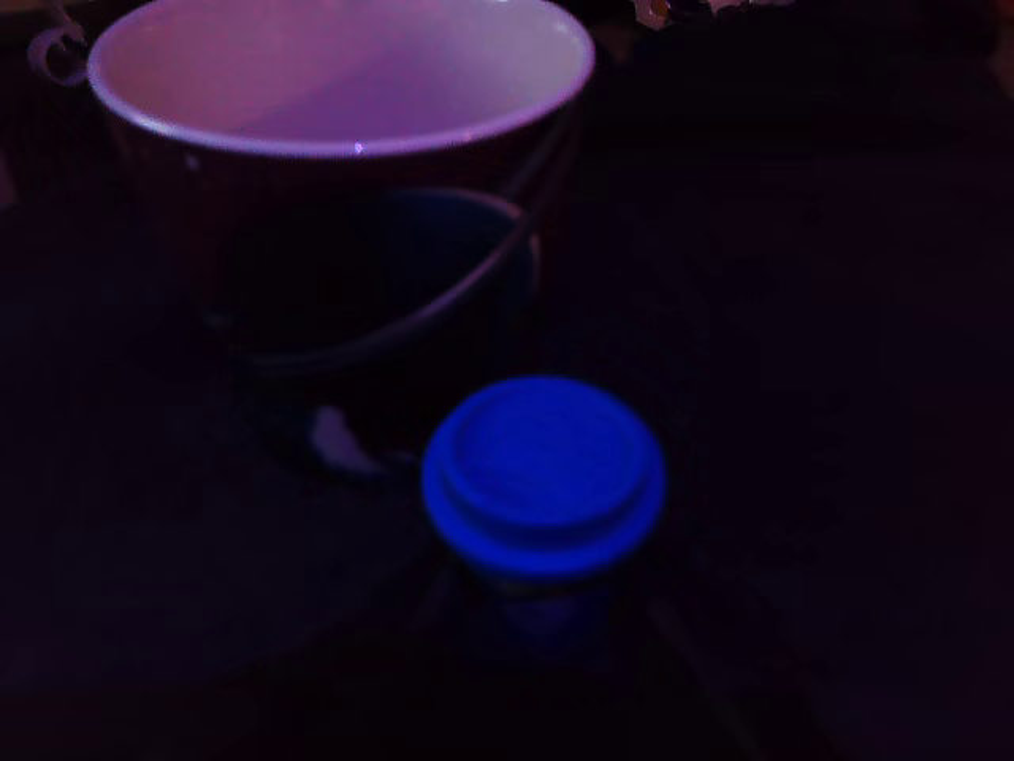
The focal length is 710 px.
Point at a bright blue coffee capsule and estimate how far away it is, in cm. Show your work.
Location: (544, 476)
Edges: (422, 494), (663, 464)
Span in the image = √((663 - 422)² + (494 - 464)²) = 243 px
Real span ≈ 3.6 cm
Distance = focal length × real span / span in the image = 710 × 3.6 / 243 = 10.5 cm
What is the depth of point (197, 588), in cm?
13.0
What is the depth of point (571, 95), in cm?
11.0
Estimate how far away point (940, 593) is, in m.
0.133
